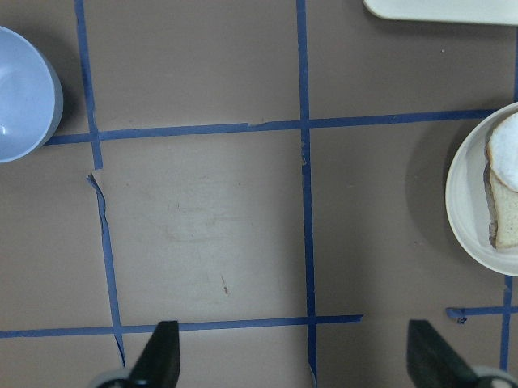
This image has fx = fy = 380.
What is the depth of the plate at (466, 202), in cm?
42.3
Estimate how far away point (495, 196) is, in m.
0.417
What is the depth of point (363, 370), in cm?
47.3
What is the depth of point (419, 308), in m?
0.460
